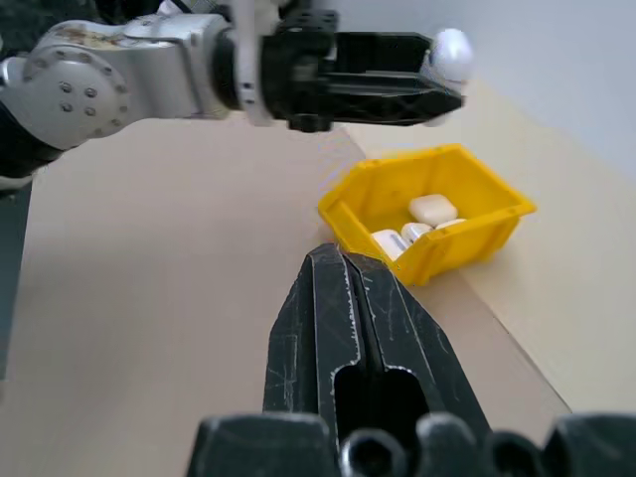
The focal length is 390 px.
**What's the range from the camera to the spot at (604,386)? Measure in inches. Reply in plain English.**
In this image, the depth of the spot at (604,386) is roughly 12.9 in.

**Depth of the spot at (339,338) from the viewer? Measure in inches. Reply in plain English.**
Measured from the camera, the spot at (339,338) is 2.4 in away.

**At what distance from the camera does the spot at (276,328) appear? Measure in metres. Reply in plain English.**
The range from the camera to the spot at (276,328) is 0.066 m.

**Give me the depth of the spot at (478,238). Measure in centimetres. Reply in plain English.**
In this image, the depth of the spot at (478,238) is roughly 35.0 cm.

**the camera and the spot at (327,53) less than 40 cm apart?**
yep

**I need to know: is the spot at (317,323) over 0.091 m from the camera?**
nope

